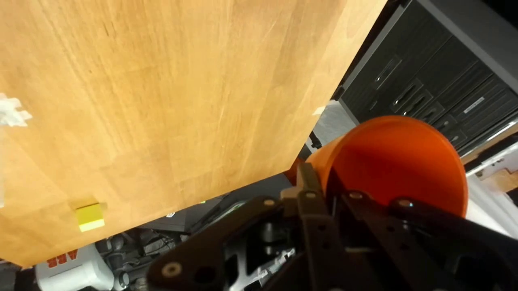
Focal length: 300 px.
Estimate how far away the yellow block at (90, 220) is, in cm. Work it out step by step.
Real size ≈ 3.8 cm
Endpoints: (87, 206), (93, 228)
Apparent size = √((93 − 87)² + (228 − 206)²) = 23 px
Depth = focal length × real size / apparent size = 300 × 3.8 / 23 = 49.6 cm
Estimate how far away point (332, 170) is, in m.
0.15
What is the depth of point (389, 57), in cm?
156.6
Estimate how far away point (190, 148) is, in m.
0.48
